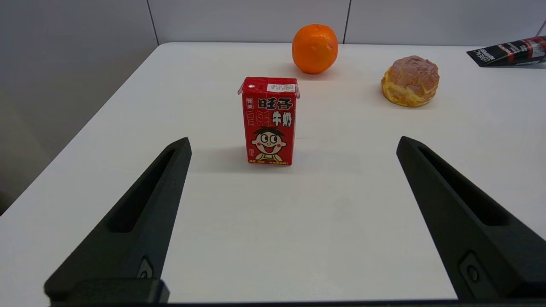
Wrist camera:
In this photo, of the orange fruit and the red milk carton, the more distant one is the orange fruit.
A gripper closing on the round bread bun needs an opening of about 73 millimeters.
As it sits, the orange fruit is 71 millimeters tall.
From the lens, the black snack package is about 489 millimeters away.
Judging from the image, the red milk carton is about 88 millimeters long.
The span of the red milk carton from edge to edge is 49 millimeters.
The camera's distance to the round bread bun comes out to 372 millimeters.
